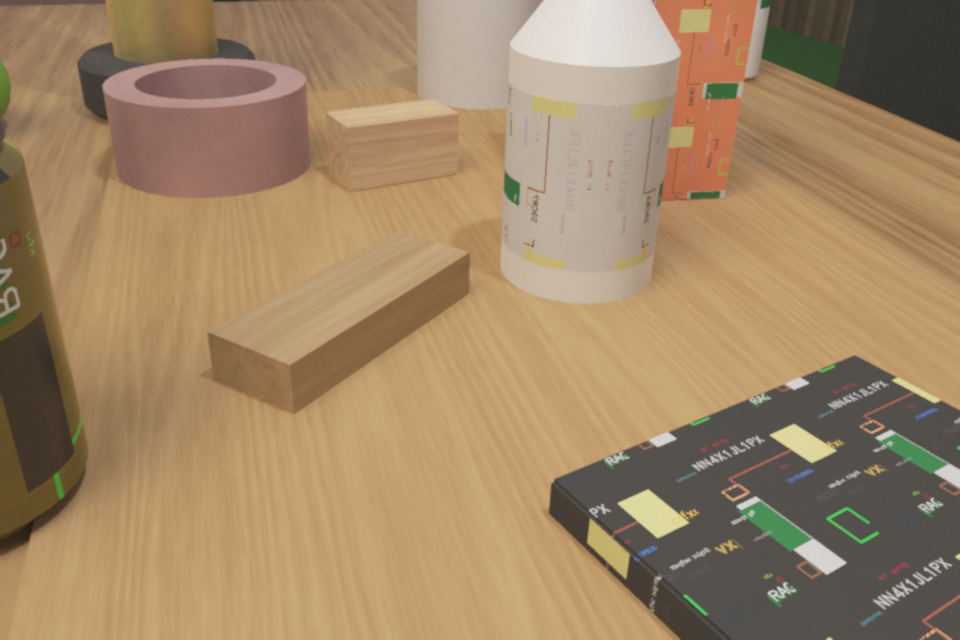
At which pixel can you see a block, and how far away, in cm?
[337, 320], 32.1 cm

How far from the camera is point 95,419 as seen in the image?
0.298 meters

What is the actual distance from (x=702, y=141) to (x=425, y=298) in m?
0.203

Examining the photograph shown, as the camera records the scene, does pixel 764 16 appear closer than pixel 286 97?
No

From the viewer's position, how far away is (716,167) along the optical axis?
19.07 inches

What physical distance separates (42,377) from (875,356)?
11.49 inches

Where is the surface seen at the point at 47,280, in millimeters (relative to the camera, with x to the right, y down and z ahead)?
(-116, -11, 241)

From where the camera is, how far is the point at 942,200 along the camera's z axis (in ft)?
1.672

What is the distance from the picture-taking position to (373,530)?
0.255 meters

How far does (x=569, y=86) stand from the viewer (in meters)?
0.339

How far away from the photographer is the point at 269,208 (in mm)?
464

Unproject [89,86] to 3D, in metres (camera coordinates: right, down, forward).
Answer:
(-0.252, -0.151, 0.580)

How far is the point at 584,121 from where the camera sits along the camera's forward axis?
13.52 inches

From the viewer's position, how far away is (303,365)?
30.0 cm

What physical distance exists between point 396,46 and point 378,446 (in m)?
0.606

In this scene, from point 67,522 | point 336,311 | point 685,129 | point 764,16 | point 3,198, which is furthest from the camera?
point 764,16

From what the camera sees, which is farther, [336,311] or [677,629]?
[336,311]

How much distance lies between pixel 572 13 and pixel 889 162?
12.60 inches
